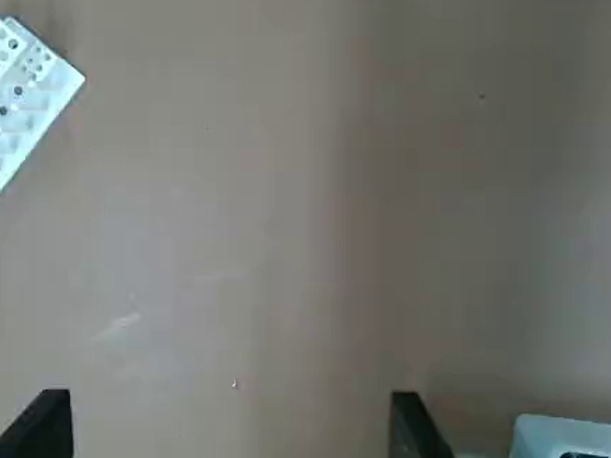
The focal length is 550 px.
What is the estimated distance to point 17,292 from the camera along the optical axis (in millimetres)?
595

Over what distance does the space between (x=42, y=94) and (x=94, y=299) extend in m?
0.23

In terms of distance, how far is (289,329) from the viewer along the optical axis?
0.63m

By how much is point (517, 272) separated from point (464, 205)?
0.10 metres

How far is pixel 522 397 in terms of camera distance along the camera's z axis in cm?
66.0

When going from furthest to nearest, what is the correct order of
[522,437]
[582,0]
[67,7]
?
[522,437]
[582,0]
[67,7]

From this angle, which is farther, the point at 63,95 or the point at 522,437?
the point at 522,437

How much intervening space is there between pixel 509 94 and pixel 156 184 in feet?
1.30

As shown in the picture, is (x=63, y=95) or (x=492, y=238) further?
(x=492, y=238)

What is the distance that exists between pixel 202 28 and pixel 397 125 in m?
0.23

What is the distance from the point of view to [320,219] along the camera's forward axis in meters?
0.61

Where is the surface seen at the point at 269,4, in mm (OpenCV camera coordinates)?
(-38, -238, 572)

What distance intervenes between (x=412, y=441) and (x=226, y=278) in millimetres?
508

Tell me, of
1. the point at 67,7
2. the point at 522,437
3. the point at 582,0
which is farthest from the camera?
the point at 522,437

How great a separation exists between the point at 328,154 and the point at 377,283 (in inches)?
6.15

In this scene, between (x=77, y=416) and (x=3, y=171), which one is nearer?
(x=3, y=171)

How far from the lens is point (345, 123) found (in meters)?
0.60

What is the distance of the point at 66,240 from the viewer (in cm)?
59.1

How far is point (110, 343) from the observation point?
613 millimetres

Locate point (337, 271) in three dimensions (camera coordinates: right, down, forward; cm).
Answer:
(3.5, 4.7, 62.0)

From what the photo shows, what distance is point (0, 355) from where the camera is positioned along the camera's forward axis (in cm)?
60.5

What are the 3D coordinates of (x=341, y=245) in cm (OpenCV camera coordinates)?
(3.9, 1.9, 61.6)

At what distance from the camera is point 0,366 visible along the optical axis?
1.991 ft
